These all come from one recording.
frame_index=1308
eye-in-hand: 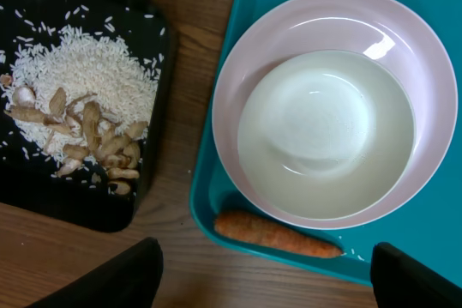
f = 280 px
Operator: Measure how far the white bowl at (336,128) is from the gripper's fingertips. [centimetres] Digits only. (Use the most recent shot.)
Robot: 16.4
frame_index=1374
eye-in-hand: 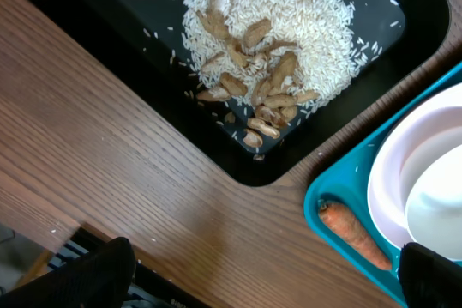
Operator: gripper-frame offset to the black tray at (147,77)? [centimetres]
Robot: 9.2 left, then 3.1 up, then 14.8 forward
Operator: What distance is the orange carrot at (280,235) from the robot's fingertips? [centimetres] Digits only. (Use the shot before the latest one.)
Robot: 15.8
